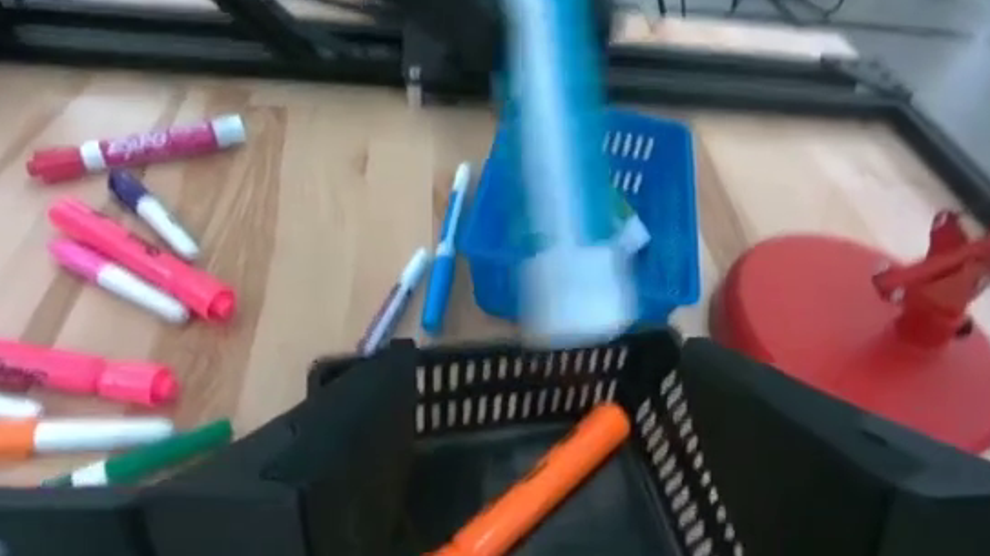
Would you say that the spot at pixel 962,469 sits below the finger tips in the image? yes
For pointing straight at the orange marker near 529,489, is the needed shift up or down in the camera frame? down
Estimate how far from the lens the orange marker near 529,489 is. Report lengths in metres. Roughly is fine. 0.24 meters
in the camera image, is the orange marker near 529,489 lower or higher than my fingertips lower
